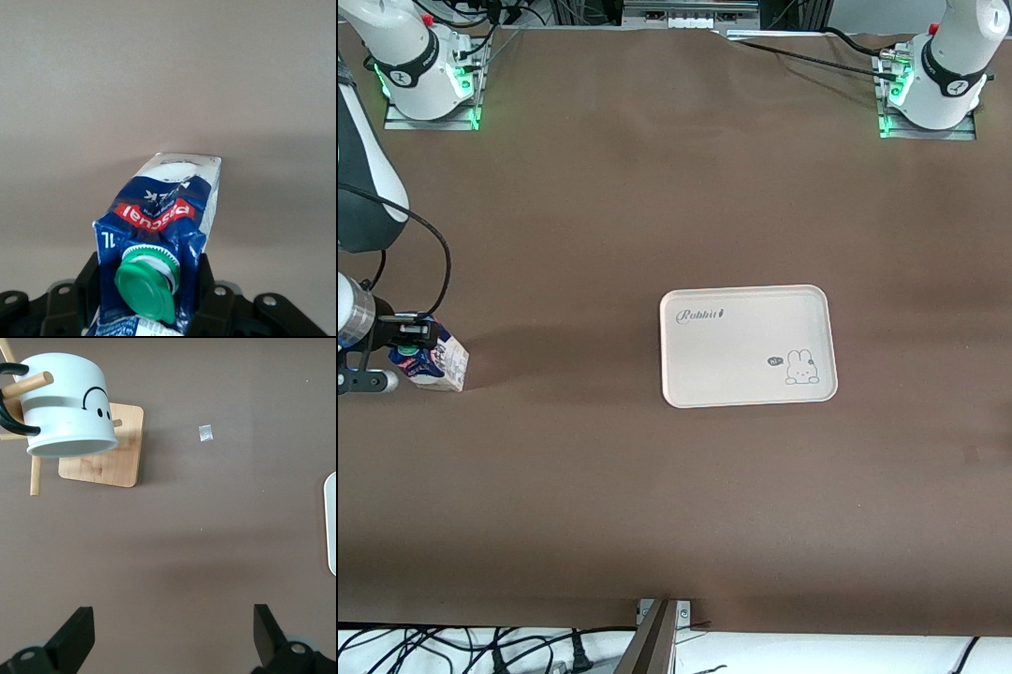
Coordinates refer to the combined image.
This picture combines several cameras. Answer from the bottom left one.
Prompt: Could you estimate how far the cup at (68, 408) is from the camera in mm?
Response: Roughly 261mm

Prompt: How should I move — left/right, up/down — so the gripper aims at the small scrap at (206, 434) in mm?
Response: Right by 36mm / up by 177mm

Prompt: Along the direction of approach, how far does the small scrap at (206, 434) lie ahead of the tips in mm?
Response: Roughly 389mm

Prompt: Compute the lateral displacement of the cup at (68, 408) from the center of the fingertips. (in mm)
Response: Left by 110mm

